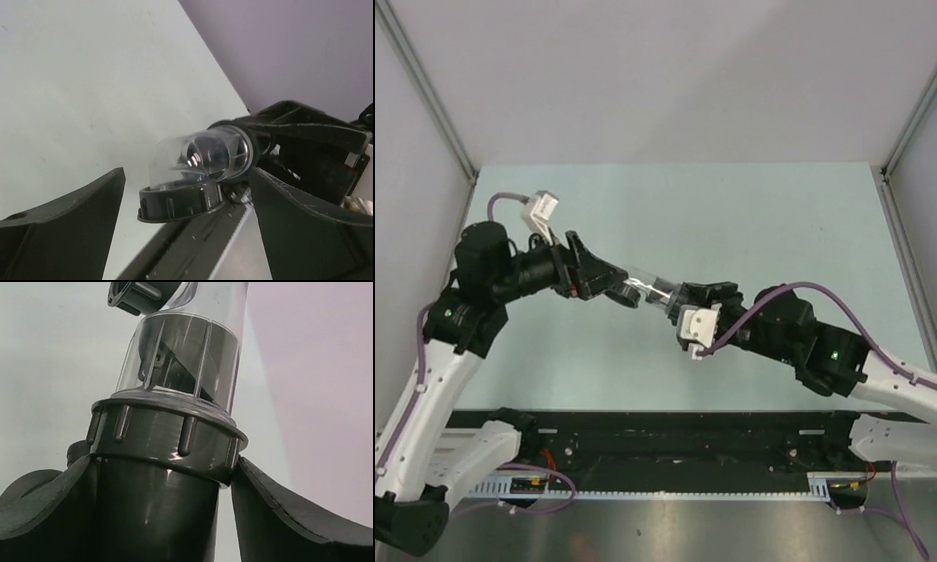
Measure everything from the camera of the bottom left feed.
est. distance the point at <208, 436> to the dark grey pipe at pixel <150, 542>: 45 millimetres
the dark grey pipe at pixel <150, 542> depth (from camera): 123 millimetres
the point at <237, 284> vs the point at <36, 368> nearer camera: The point at <237, 284>
